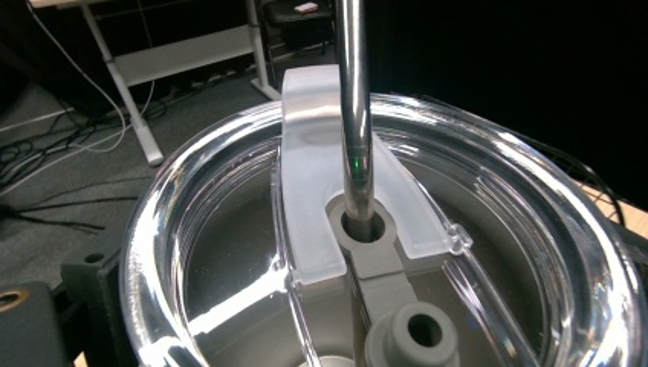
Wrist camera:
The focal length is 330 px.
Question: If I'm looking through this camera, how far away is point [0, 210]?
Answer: about 137 centimeters

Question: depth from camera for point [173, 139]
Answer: about 174 centimeters

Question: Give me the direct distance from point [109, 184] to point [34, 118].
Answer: about 87 centimeters

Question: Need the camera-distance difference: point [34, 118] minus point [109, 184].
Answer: about 39 centimeters

